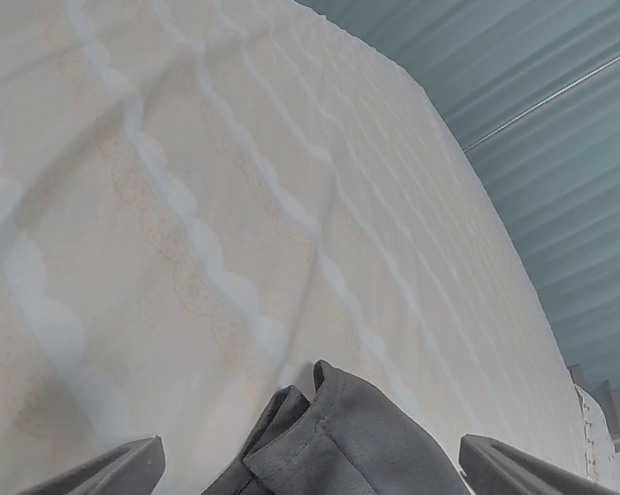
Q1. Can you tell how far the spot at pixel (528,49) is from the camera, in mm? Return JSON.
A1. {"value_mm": 1145}

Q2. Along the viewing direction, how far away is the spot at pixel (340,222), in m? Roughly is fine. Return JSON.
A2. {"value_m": 0.25}

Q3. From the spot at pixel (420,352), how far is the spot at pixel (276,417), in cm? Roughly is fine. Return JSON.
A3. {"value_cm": 17}

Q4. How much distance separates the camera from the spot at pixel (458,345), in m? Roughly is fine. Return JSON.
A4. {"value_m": 0.32}

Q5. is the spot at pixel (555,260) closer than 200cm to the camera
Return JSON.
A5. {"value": true}

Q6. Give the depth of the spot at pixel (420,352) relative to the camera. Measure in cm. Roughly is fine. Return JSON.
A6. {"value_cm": 26}

